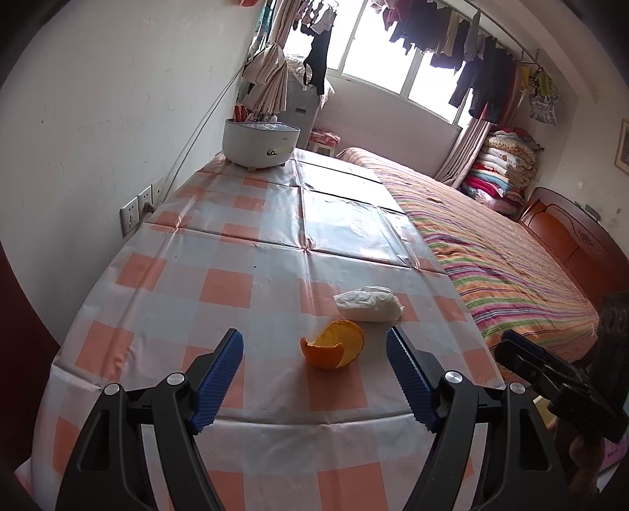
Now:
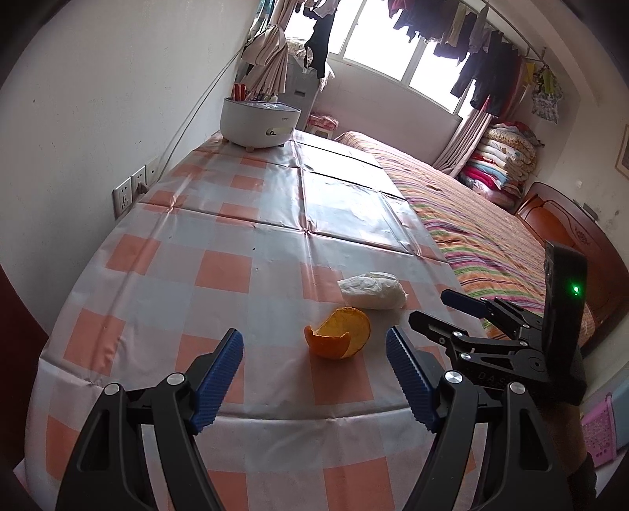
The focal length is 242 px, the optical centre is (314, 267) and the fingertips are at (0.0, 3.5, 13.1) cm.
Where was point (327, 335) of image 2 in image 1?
[321, 345]
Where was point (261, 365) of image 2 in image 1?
[260, 375]
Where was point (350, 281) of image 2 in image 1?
[345, 295]
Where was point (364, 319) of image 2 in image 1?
[358, 331]
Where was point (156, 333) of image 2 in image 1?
[163, 345]
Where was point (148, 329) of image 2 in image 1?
[155, 341]
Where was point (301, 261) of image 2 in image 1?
[300, 278]
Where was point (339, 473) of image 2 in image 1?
[333, 476]
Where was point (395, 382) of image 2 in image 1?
[391, 388]
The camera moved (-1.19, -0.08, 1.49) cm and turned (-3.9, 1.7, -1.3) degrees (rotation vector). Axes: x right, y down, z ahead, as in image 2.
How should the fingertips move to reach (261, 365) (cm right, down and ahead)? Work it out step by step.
Match in image 1: (260, 375)
Lens distortion: too large to triangulate
Estimated depth ≈ 18.5 cm
Right of the camera ≈ -4.4 cm
Down from the camera ≈ 8.2 cm
From the fingertips = (right, down, depth) - fingertips = (-4.4, 8.2, 18.5) - (0.0, 3.5, 13.1) = (-4.4, 4.7, 5.4) cm
Between the fingers? no
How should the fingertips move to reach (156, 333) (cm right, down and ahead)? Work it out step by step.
Match in image 1: (163, 345)
Lens distortion: too large to triangulate
Estimated depth ≈ 16.8 cm
Right of the camera ≈ -13.4 cm
Down from the camera ≈ 5.6 cm
From the fingertips = (right, down, depth) - fingertips = (-13.4, 5.6, 16.8) - (0.0, 3.5, 13.1) = (-13.4, 2.1, 3.7) cm
Between the fingers? no
